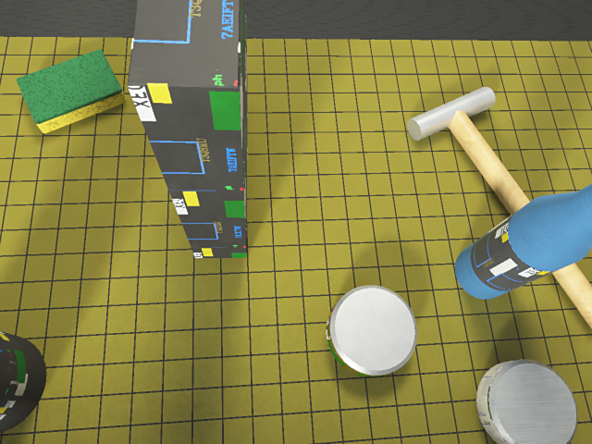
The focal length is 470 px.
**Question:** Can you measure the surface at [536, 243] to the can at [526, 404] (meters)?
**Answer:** around 0.164 metres

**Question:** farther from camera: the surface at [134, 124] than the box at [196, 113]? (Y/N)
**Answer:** Y

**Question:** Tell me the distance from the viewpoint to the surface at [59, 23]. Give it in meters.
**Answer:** around 1.562 metres

